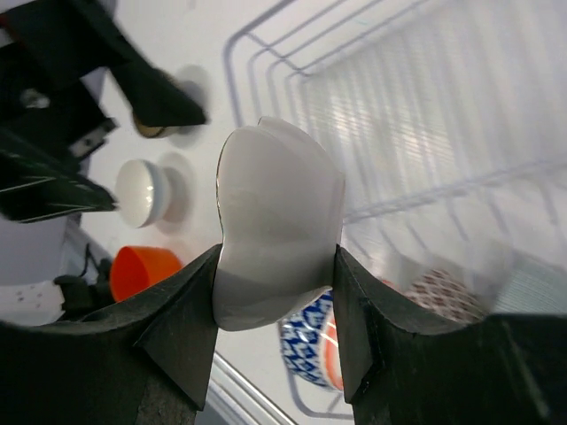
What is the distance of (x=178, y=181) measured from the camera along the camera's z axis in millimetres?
615

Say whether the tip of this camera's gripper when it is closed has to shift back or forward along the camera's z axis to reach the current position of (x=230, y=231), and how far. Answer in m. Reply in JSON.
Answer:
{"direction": "back", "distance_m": 0.031}

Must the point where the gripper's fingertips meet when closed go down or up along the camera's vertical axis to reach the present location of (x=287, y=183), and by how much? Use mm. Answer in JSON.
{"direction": "up", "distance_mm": 28}

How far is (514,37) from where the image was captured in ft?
1.066

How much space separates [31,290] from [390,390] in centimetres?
66.6

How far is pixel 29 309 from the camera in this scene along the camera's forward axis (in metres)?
0.539

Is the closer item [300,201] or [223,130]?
[300,201]

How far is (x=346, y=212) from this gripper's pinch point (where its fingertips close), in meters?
0.291

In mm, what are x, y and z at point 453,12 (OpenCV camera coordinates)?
(168, -204, 355)

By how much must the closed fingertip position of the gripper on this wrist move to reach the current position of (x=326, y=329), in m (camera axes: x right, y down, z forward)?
(0.037, 0.086, 0.155)

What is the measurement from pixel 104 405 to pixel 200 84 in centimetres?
58.4

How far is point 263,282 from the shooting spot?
122 millimetres

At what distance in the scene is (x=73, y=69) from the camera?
0.794 ft

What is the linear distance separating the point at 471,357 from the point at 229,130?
53.4cm

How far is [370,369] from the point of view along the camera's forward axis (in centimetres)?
7.0

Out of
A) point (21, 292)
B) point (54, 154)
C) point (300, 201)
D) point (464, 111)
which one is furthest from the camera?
point (21, 292)

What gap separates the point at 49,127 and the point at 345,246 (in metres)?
0.321

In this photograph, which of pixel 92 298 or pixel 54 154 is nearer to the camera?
pixel 54 154

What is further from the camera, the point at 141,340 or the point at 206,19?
the point at 206,19

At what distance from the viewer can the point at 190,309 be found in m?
0.094

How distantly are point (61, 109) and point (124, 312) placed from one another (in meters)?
0.232

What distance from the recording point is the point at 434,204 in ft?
1.216

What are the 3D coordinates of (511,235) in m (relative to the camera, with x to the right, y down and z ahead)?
(0.212, 0.024, 0.331)

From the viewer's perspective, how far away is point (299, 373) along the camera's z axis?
32.7 cm

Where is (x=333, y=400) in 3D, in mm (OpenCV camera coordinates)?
(56, 245, 446)

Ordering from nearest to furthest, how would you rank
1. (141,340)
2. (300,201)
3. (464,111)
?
(141,340)
(300,201)
(464,111)
